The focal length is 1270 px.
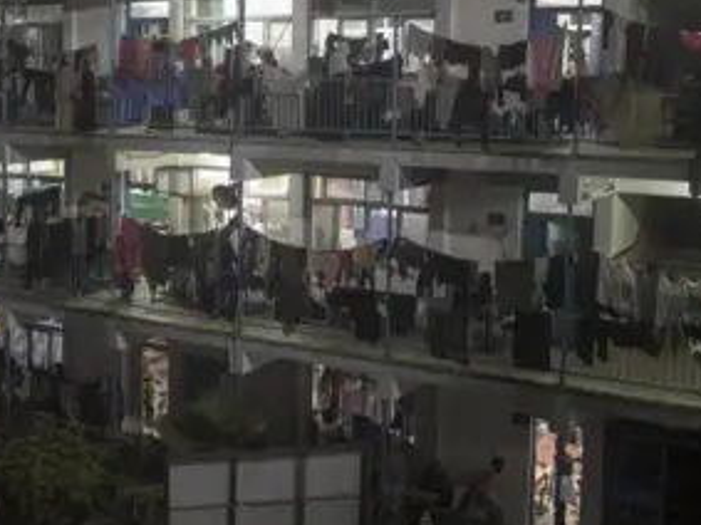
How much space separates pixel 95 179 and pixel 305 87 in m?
4.58

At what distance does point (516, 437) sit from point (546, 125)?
147 inches

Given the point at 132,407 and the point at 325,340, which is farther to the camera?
the point at 132,407

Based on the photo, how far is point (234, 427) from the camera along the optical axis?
15604mm

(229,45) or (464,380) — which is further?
(229,45)

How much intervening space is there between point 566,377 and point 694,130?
2745 millimetres

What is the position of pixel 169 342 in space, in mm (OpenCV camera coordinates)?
(-2534, 1132, 17668)

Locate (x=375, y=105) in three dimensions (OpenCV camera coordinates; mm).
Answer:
(281, -1835, 14909)

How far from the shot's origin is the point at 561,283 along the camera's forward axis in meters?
13.3

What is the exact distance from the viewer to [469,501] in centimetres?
1478

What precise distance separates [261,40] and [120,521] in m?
6.87

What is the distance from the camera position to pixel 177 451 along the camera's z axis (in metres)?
14.3

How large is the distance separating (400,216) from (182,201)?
353 cm

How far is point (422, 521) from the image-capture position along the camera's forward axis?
47.7 ft

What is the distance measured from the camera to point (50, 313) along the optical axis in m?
17.2

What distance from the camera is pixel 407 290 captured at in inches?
615

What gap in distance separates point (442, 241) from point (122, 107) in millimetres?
4527

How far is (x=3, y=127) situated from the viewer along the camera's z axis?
58.2 feet

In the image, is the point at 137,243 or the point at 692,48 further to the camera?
the point at 137,243

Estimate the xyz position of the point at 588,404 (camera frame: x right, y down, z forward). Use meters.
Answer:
(2.37, 1.43, 13.15)

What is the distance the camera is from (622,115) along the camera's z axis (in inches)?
529
